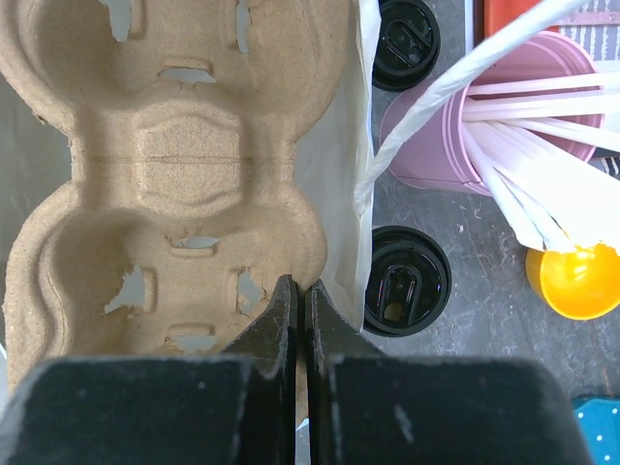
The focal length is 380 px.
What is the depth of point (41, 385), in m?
0.033
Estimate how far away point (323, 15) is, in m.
0.125
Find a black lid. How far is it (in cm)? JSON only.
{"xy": [410, 283], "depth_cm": 28.6}
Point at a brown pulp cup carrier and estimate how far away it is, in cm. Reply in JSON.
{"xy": [181, 162], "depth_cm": 12.7}
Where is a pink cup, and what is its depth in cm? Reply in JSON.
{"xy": [431, 160], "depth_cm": 28.6}
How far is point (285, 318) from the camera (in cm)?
10.0
